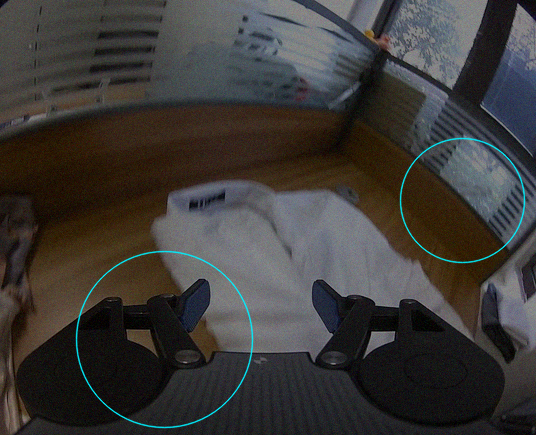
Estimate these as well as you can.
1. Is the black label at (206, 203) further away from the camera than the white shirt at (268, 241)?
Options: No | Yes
Yes
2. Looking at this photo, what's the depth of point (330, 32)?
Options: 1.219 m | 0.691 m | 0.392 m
0.392 m
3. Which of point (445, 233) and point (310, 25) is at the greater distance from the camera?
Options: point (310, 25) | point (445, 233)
point (445, 233)
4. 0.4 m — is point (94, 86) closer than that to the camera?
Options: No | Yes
Yes
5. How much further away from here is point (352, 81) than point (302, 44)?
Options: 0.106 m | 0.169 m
0.169 m
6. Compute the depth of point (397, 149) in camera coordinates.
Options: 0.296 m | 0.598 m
0.598 m
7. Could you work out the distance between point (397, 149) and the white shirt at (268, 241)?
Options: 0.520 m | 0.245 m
0.520 m
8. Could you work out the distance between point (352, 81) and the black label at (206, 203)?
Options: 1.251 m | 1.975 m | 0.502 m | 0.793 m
0.502 m
